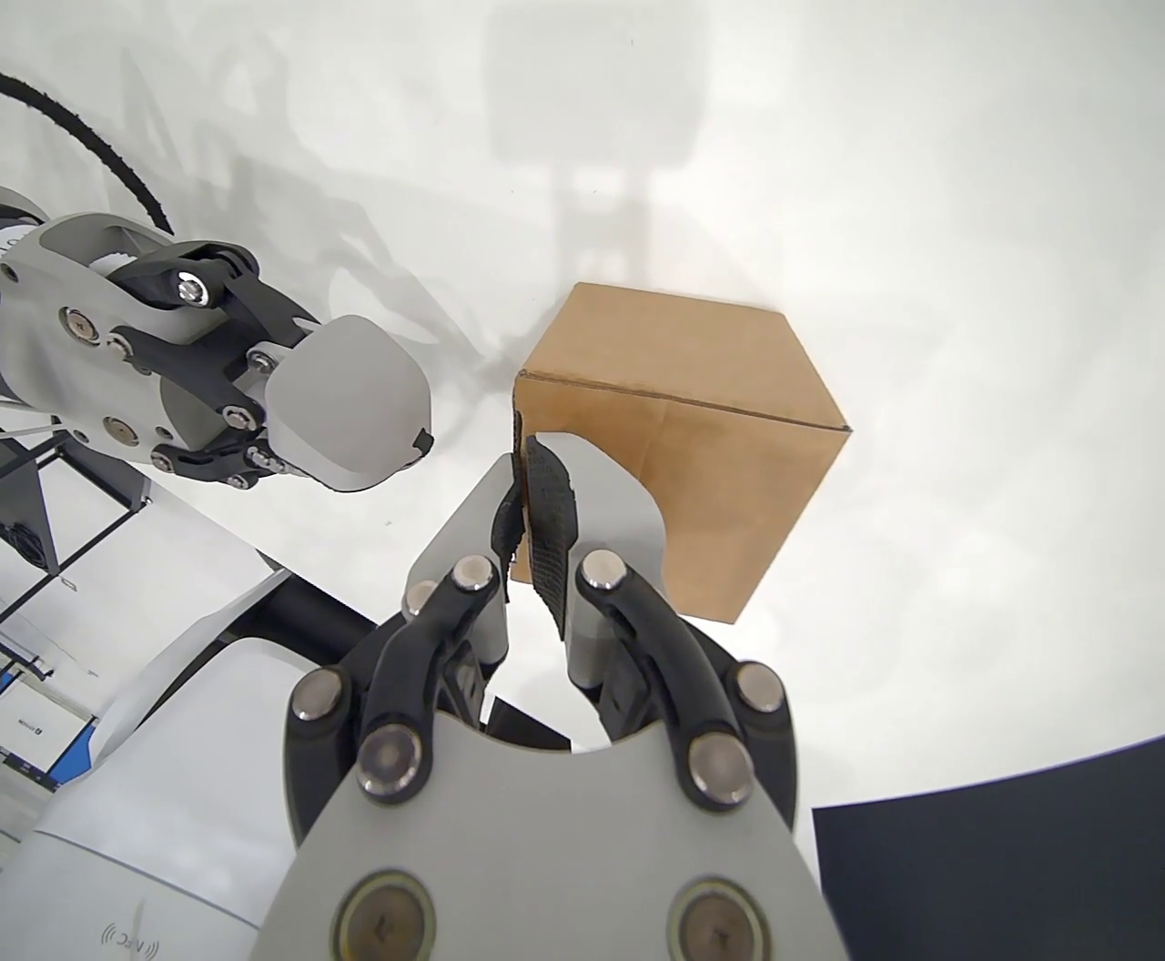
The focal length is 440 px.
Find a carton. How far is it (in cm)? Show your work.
Pixel: (728, 473)
Edges: (538, 344), (803, 508)
Span in the image = sqrt((803 - 538)^2 + (508 - 344)^2) = 312 px
True span: about 9.1 cm
Depth = focal length * true span / span in the image = 440 * 9.1 / 312 = 12.8 cm
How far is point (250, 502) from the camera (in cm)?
31.0
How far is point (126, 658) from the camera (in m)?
2.293
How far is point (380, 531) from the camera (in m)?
0.297
